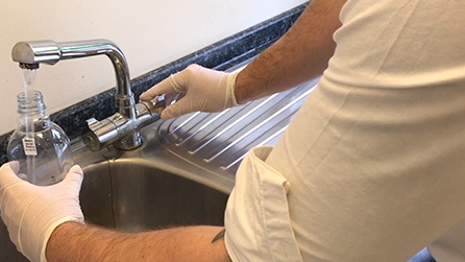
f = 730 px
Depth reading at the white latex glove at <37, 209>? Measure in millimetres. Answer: About 858 millimetres from the camera.
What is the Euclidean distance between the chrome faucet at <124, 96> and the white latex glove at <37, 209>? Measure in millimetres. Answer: It comes to 259 millimetres.
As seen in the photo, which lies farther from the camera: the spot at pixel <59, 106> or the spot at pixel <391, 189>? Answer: My answer is the spot at pixel <59, 106>.
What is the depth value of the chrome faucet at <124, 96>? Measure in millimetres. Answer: About 1050 millimetres.
